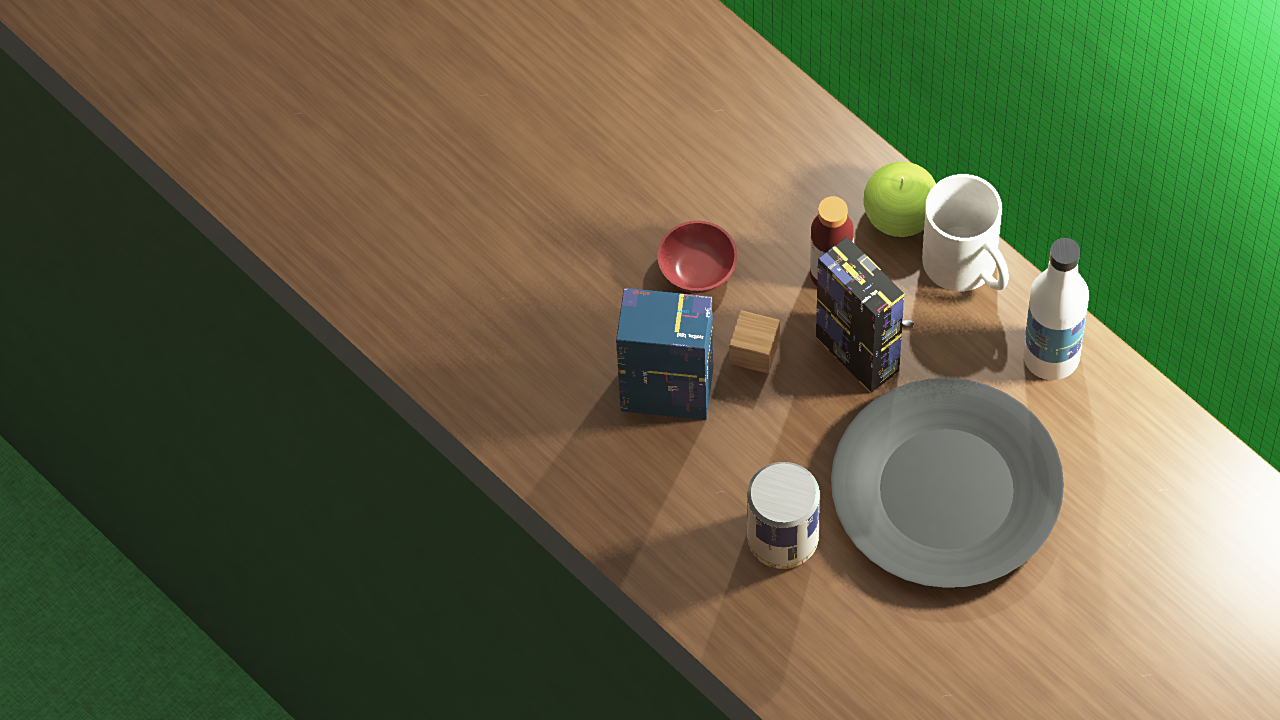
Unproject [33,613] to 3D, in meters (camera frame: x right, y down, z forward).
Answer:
(-0.748, 0.313, 5.391)

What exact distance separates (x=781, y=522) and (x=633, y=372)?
0.235 metres

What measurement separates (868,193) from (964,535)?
392mm

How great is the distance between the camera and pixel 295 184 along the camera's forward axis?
4741mm

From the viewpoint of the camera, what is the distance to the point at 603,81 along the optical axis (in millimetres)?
4790

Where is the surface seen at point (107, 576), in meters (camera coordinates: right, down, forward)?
(-0.659, 0.268, 5.411)

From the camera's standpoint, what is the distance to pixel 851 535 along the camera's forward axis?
14.797 feet

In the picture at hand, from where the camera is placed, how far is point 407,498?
13.882 ft

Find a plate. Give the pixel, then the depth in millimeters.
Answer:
(947,482), 4555 millimeters

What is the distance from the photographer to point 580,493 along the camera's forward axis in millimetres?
4564

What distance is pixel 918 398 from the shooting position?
4.587 meters

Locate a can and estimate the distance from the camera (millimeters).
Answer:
(783, 515), 4426 millimeters

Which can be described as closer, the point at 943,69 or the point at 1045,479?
the point at 1045,479

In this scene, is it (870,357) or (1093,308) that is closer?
(870,357)

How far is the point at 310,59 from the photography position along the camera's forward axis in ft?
15.788

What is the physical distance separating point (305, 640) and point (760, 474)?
76.3cm

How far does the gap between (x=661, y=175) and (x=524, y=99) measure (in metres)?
0.179

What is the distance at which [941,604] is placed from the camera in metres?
4.497
